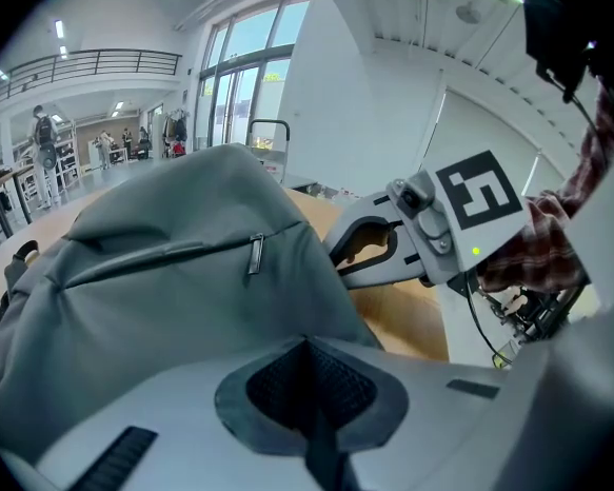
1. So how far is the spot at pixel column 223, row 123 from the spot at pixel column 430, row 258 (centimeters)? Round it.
480 cm
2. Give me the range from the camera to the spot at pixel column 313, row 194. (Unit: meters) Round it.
2.57 m
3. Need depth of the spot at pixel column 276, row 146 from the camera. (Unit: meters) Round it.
2.62 m
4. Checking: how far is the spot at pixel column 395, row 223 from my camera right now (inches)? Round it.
5 in
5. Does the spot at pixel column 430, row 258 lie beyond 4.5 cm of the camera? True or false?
True
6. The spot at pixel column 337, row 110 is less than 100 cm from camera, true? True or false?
False
